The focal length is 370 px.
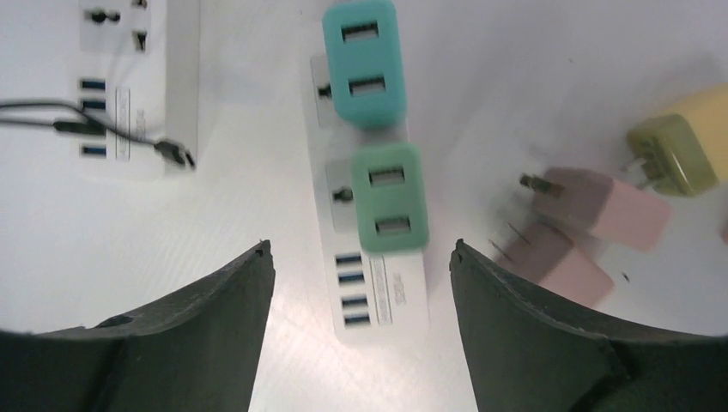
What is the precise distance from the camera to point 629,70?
0.20 meters

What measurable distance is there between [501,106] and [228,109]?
149mm

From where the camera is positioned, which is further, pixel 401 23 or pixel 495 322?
pixel 401 23

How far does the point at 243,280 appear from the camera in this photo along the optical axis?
109 millimetres

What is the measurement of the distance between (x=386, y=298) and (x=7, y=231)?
227 millimetres

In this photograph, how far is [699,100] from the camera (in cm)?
17.6

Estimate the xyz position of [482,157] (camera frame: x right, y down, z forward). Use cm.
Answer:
(6.4, -2.7, 20.3)

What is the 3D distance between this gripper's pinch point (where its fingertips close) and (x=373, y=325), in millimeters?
57

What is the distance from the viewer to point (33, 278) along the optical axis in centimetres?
22.0

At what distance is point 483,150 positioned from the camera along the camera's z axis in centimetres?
20.3

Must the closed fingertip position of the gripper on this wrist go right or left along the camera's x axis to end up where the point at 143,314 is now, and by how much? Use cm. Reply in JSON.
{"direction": "left", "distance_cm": 4.7}

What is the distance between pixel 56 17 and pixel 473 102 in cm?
23.1

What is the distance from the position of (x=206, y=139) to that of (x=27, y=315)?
0.515 feet

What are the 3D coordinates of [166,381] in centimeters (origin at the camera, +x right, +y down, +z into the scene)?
(-3.7, 3.2, 6.8)

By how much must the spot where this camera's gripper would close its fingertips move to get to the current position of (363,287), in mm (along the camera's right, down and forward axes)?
(0, 24, 34)

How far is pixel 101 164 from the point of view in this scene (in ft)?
0.59

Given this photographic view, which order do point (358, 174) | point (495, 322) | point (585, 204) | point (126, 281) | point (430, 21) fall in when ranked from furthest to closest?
1. point (126, 281)
2. point (430, 21)
3. point (585, 204)
4. point (358, 174)
5. point (495, 322)

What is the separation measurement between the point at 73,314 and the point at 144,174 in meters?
0.12

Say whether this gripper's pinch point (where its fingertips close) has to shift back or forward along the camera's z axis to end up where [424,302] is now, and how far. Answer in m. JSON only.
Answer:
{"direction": "forward", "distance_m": 0.034}

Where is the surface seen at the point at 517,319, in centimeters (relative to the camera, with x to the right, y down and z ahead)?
(3.5, 2.6, 8.5)

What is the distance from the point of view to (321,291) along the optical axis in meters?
0.21

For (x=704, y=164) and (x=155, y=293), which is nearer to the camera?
(x=704, y=164)

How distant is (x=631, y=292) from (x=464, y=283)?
144 mm

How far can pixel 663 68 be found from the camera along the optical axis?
0.638 feet

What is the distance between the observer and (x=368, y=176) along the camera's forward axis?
132mm

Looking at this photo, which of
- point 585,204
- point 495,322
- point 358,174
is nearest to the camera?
point 495,322
